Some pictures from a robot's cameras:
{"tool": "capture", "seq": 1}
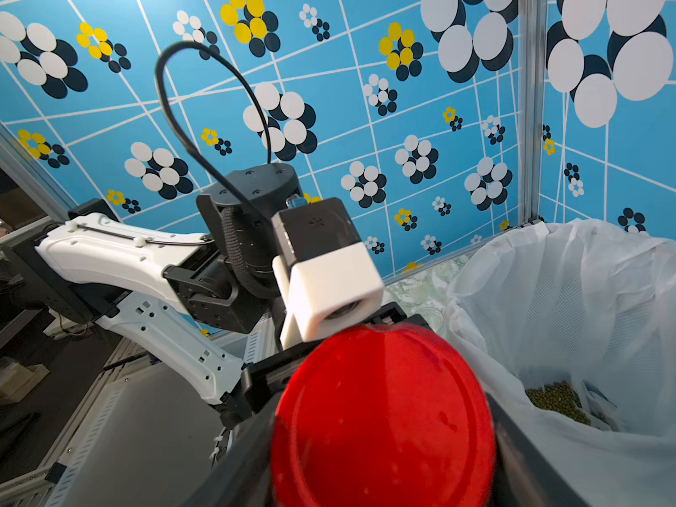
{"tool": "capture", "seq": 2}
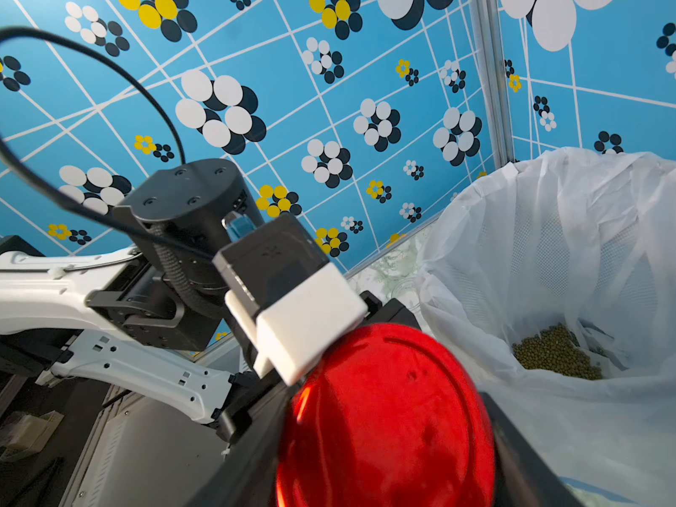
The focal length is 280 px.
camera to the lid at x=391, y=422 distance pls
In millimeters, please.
about 70 mm
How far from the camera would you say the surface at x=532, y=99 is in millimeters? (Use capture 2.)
about 547 mm
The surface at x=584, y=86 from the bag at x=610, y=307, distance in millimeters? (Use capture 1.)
about 416 mm
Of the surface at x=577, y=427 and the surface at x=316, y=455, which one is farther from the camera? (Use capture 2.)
the surface at x=577, y=427
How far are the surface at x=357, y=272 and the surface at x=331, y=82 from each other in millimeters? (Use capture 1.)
about 553 mm
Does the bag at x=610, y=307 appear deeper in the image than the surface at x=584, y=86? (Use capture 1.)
nope
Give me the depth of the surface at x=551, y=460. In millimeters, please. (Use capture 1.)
about 195 mm
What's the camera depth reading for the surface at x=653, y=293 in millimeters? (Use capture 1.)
about 254 mm
